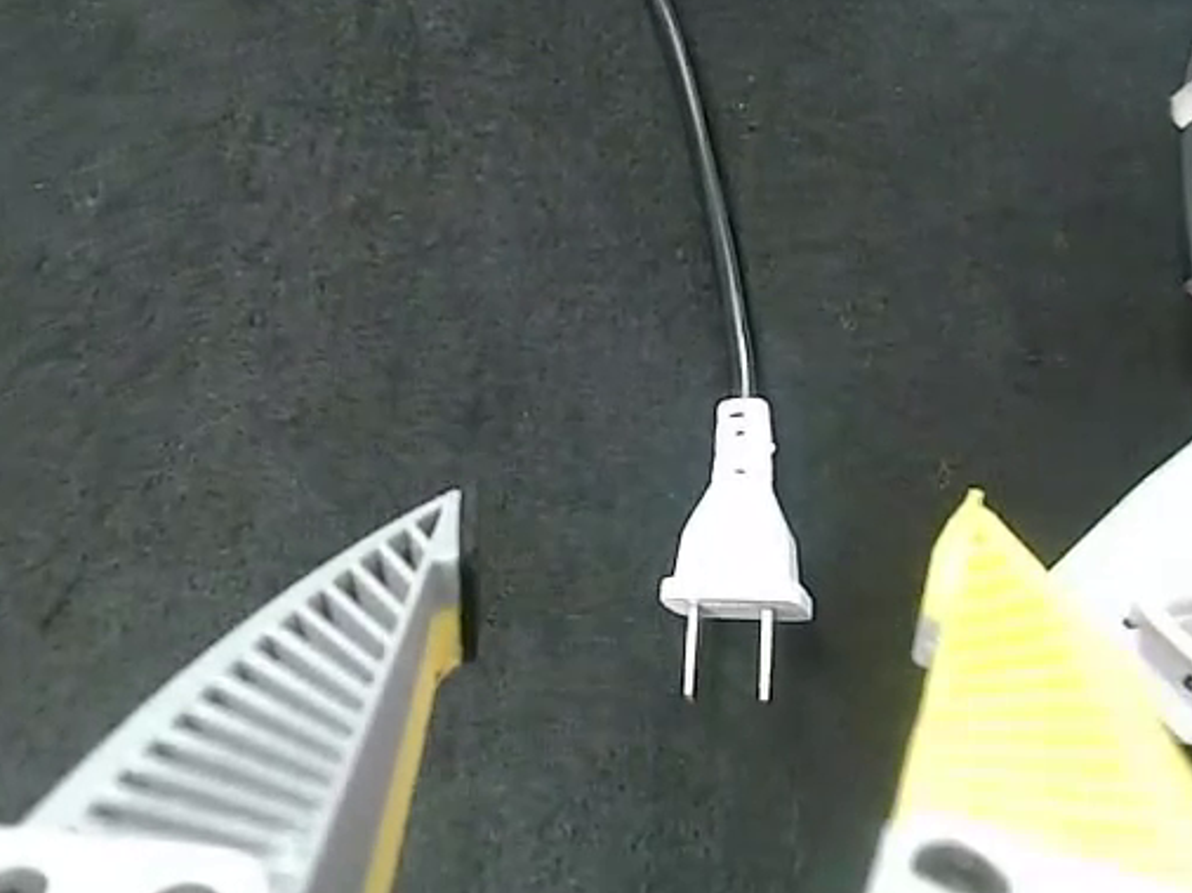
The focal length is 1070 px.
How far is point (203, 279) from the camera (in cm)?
21.3
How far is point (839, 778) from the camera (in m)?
0.179
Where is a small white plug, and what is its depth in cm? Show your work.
Pixel: (738, 554)
Edges: (674, 566), (794, 539)
Size in pixels = √((794 − 674)² + (566 − 539)²) = 123 px
Physical size ≈ 2.1 cm
Depth = focal length × physical size / size in pixels = 1070 × 2.1 / 123 = 18.3 cm
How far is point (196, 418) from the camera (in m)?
0.205
